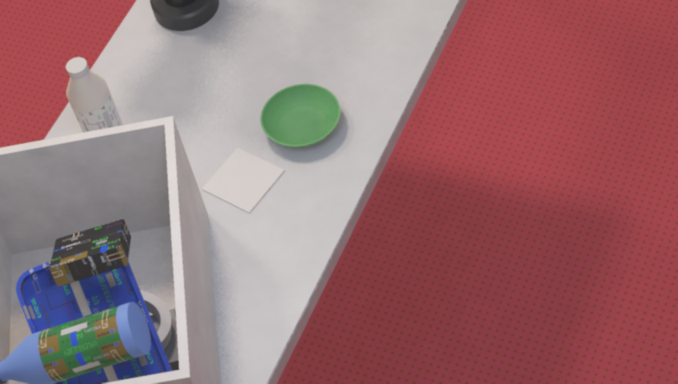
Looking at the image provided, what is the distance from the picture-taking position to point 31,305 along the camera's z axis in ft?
6.140

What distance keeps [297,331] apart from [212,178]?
0.971ft

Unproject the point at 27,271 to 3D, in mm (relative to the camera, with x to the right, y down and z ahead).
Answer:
(-403, 103, 1864)

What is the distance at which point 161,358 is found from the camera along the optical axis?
186.5 cm

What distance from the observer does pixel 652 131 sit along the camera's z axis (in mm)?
2825

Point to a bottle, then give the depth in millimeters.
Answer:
(90,98), 2068 millimeters

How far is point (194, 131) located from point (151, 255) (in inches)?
9.03

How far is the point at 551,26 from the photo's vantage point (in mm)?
3029

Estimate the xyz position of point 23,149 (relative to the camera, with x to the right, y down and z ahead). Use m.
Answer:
(-0.417, -0.057, 1.902)

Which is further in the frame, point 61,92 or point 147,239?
point 61,92

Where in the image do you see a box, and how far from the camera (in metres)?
(90, 252), 1.792 metres

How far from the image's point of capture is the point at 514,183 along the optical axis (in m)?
2.796

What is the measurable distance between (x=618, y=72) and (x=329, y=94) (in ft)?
3.221

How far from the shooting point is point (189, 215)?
1884 mm

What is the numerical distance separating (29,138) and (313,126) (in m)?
1.093

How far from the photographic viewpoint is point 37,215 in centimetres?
201.3

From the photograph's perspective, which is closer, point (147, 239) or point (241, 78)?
point (147, 239)

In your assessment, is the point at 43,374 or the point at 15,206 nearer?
the point at 43,374

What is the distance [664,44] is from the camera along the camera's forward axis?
2955 mm
